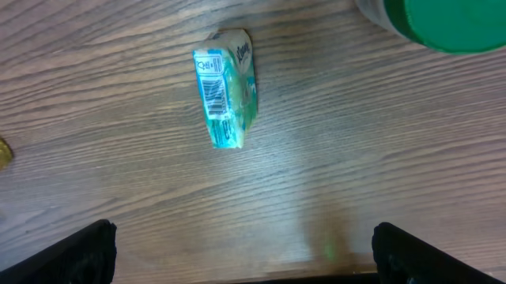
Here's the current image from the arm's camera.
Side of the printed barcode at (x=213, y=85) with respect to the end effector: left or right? Left
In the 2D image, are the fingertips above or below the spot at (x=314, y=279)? Above
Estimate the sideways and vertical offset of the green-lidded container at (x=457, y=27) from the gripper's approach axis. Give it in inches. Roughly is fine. Right: 3 inches / up: 3 inches
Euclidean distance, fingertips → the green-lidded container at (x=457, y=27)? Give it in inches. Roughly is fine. Approx. 5 inches
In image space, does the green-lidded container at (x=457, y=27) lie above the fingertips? Yes
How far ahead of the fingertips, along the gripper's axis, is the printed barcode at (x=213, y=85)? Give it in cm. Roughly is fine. Approx. 9 centimeters
